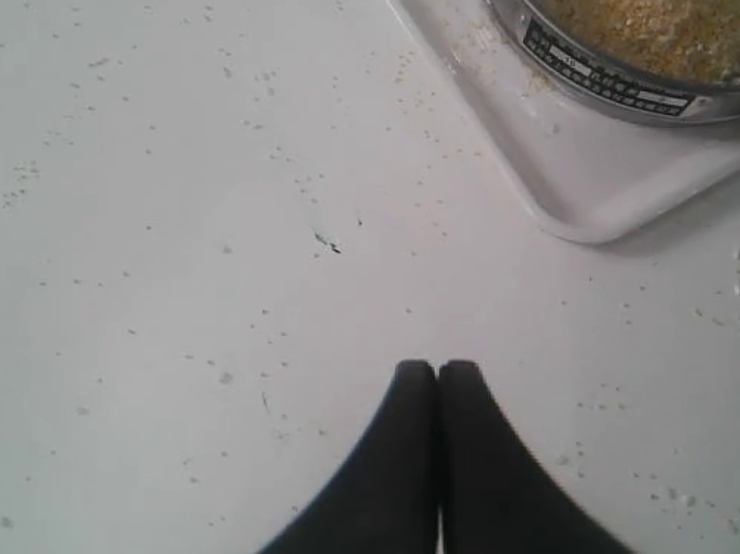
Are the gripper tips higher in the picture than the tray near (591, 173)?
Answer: no
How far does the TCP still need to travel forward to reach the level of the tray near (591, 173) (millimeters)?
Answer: 211
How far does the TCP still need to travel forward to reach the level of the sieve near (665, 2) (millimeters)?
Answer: 236
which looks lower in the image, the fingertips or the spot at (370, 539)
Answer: the spot at (370, 539)
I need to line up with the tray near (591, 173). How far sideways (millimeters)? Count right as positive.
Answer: 73
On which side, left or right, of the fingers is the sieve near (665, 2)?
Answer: right
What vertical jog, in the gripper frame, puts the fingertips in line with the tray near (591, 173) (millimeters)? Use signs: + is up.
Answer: -22
